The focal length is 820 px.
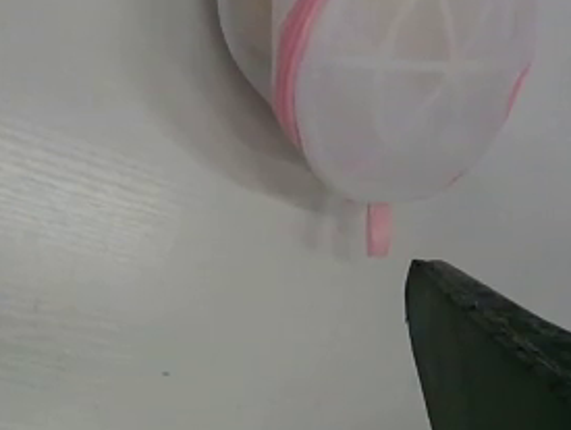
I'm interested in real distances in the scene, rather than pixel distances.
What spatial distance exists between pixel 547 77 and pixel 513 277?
0.14 m

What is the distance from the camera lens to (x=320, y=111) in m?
0.34

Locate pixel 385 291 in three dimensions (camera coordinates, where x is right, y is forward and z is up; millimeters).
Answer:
(57, 485, -45)

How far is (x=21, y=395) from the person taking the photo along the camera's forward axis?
329 millimetres

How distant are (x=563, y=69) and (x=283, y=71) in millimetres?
349

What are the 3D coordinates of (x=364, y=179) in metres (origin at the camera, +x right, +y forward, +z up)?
(0.035, 0.379, 0.017)

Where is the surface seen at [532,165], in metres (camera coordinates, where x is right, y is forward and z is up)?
(0.172, 0.586, 0.036)

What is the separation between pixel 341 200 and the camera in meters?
0.45

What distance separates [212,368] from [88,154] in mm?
125

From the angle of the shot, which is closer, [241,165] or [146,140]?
[146,140]

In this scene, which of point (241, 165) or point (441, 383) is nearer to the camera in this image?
point (441, 383)

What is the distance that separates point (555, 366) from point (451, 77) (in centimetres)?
28.3

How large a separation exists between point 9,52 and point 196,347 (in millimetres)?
163

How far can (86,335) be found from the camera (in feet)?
1.14

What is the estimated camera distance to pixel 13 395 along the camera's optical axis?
327 millimetres

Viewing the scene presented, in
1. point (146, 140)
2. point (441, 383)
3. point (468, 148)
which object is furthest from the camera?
point (468, 148)

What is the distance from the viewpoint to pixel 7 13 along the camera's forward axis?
0.31 m

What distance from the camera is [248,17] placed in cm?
35.4

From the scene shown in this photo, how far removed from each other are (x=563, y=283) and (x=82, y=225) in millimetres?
408

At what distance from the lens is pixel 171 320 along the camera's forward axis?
0.38m

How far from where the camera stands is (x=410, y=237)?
49.7 centimetres

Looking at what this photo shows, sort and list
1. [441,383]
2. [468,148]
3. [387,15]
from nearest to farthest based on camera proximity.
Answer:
[441,383], [387,15], [468,148]

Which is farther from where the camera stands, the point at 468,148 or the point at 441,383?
the point at 468,148
